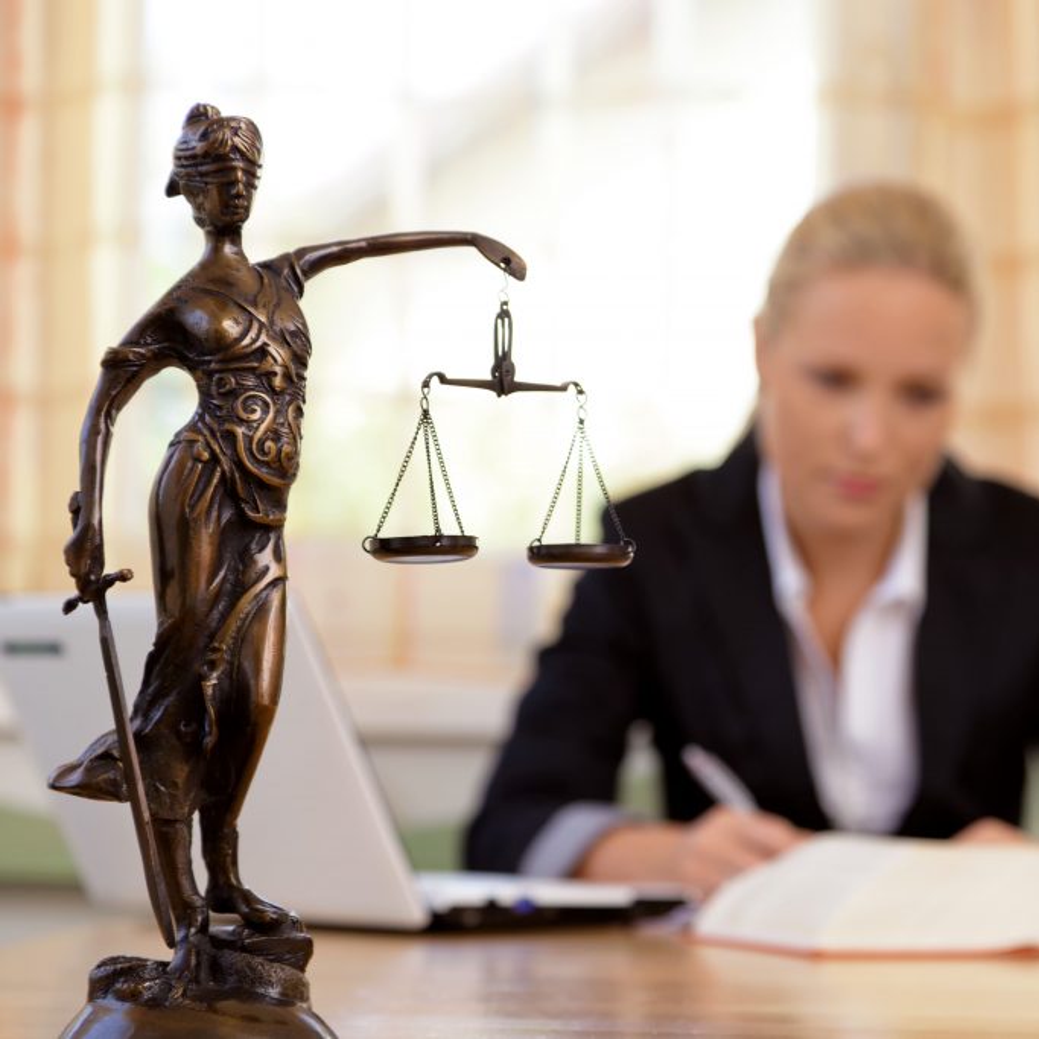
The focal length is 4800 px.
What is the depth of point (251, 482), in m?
1.421
